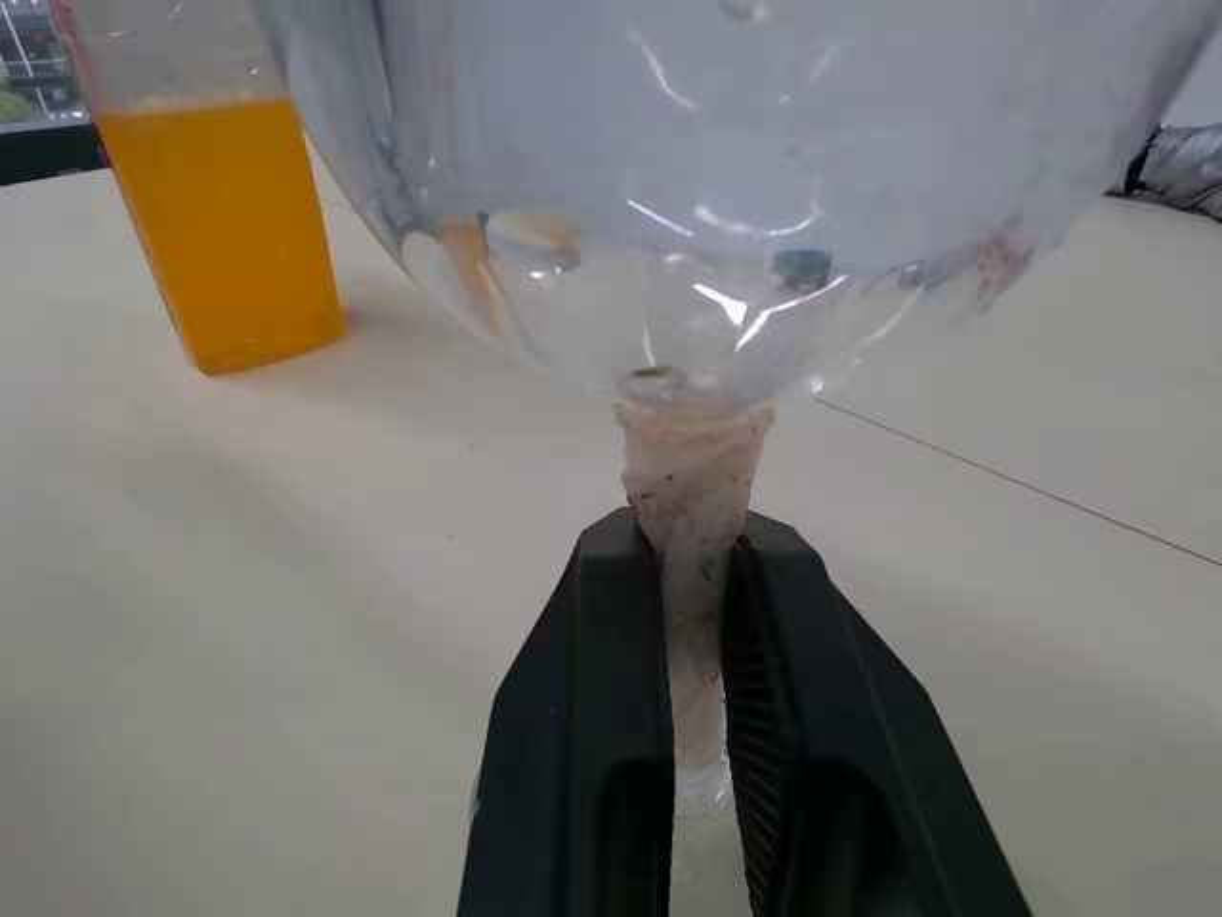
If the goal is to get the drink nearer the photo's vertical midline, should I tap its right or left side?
left
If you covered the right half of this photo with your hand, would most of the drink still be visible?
yes
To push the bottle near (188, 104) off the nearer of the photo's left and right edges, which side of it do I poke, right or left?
right
